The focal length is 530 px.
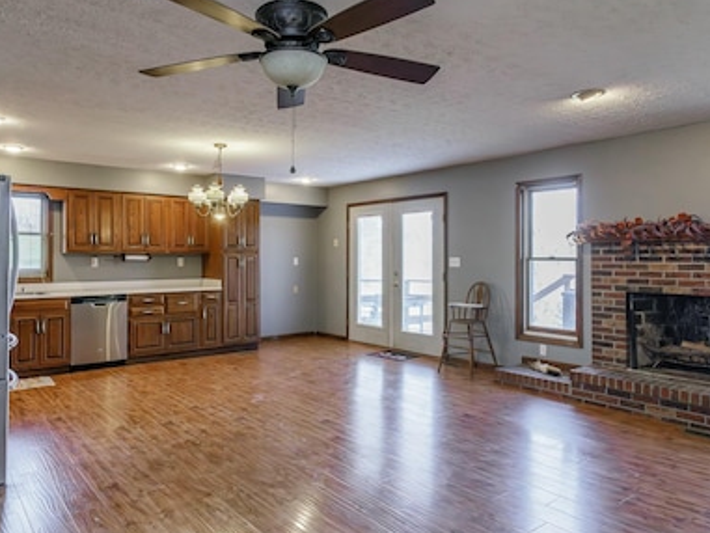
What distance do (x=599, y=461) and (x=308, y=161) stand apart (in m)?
4.32

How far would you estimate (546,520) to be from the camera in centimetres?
281

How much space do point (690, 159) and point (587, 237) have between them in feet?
3.49

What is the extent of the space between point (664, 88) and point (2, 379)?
15.4ft

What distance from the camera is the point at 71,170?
632cm

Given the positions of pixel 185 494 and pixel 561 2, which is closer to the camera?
pixel 561 2

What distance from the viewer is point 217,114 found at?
4213 mm

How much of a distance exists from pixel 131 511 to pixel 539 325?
4.57 m

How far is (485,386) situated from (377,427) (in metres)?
1.81

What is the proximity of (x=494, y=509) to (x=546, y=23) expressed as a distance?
8.34 ft

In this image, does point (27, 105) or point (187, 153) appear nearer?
point (27, 105)

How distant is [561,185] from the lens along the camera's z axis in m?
5.72

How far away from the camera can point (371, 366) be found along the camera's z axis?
658cm

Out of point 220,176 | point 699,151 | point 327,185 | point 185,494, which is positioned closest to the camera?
point 185,494

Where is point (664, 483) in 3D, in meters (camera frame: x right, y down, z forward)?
(1.84, 1.30, 3.28)

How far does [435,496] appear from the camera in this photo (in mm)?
3061

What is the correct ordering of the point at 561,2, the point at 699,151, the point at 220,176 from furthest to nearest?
the point at 220,176 > the point at 699,151 > the point at 561,2

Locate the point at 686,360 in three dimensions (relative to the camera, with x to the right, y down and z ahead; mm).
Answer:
(2952, 836, 4886)

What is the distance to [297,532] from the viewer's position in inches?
104

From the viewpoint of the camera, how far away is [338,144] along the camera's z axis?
5387 millimetres

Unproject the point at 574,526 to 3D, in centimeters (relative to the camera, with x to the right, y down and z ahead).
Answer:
(110, 131, 275)

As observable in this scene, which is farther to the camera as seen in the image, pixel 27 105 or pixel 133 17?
pixel 27 105

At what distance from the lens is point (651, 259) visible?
193 inches
